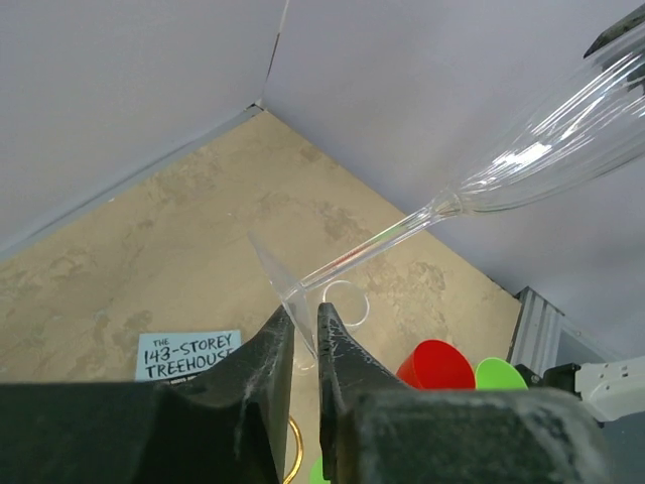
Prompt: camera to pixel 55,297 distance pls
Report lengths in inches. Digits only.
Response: 20.2

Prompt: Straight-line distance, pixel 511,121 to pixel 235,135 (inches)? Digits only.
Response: 20.6

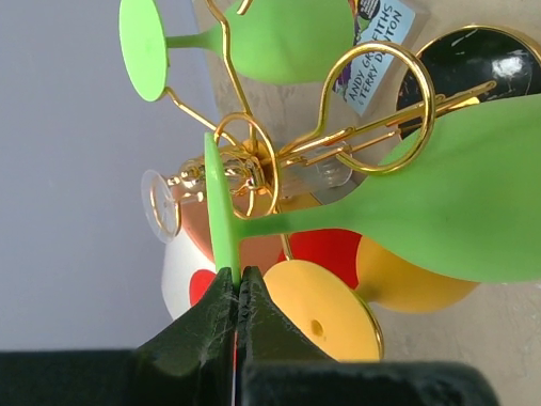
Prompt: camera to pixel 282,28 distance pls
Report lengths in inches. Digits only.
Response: 12.1

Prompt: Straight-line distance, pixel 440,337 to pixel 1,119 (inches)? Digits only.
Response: 26.6

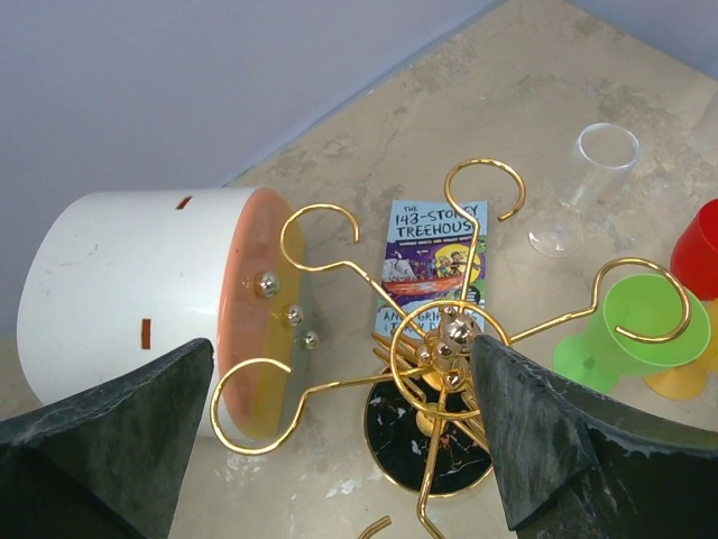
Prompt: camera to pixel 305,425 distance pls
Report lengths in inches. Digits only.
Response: 20.1

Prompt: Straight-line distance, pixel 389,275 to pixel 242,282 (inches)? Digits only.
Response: 10.4

